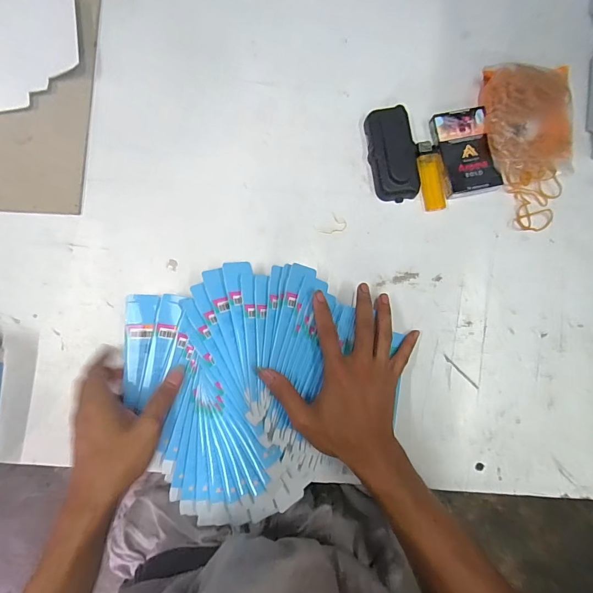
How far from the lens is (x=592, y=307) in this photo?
1.358 feet

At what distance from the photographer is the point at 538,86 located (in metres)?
0.405

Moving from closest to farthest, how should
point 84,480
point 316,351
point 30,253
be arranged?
point 84,480, point 316,351, point 30,253

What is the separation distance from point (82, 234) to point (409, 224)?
0.379m

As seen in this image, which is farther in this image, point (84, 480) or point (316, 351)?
point (316, 351)

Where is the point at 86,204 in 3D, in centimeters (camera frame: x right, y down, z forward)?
(-24.5, -10.7, 43.3)

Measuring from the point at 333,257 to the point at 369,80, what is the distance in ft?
0.722

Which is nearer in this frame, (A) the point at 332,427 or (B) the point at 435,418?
(A) the point at 332,427

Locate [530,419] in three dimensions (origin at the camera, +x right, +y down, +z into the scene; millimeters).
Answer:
(259, 136, 412)

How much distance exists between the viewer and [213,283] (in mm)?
392

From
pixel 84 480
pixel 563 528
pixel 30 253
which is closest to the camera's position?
pixel 84 480

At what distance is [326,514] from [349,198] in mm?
359

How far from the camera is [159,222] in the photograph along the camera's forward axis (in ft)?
1.436

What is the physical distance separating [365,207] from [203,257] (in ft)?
0.651

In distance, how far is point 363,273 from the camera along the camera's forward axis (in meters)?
0.430

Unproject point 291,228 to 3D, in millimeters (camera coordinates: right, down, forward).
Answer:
(-6, -80, 437)

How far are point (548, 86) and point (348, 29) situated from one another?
242mm

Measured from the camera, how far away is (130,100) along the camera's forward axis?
0.446 meters

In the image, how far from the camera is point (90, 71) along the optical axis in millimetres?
444

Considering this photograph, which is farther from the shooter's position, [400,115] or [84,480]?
[400,115]

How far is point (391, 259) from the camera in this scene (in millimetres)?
433

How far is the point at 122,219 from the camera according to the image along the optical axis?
0.435m
